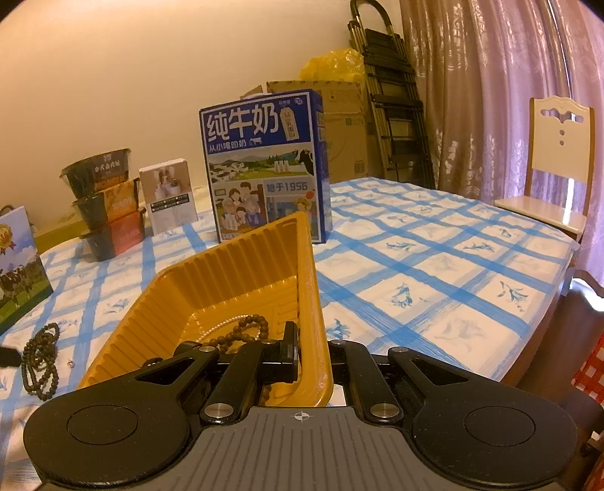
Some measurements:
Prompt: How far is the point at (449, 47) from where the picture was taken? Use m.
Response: 1.175 m

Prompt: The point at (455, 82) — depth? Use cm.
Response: 127.1 cm

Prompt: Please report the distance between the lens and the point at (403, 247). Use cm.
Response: 46.9 cm

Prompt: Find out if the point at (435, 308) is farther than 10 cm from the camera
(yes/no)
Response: Yes

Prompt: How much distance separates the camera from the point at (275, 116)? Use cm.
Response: 44.3 cm

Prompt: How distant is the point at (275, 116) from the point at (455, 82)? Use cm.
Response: 152.5 cm

